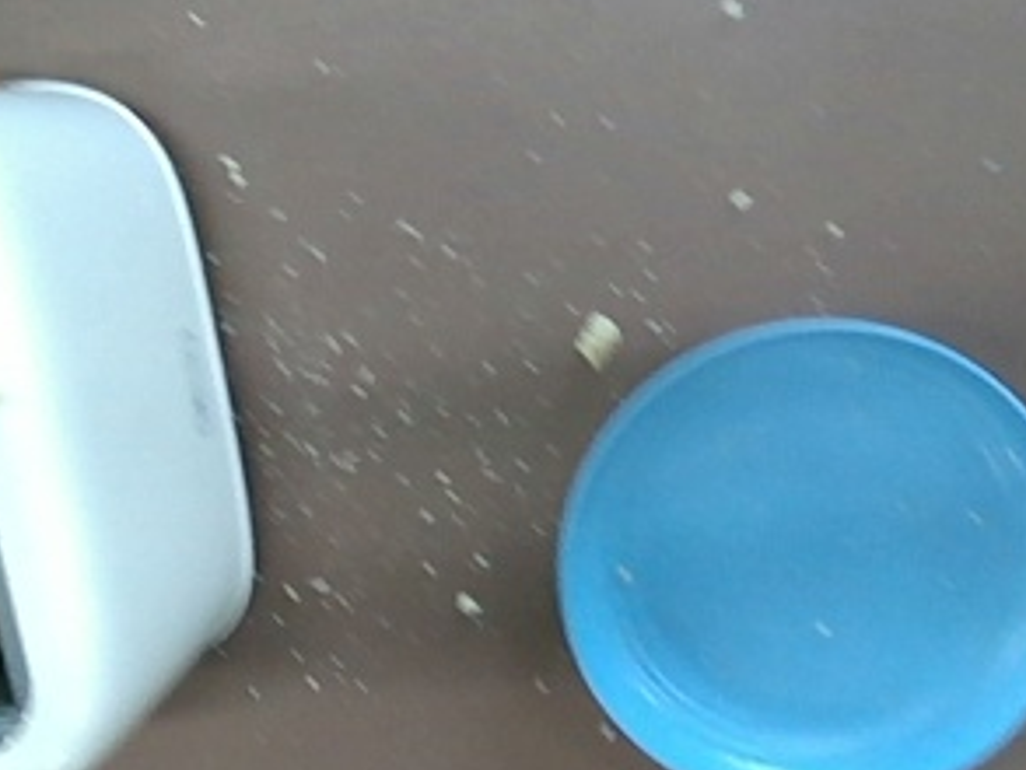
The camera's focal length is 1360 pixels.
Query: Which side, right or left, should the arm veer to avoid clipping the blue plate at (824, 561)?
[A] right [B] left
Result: B
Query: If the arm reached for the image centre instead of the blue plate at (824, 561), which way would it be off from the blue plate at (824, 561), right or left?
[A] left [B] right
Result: A
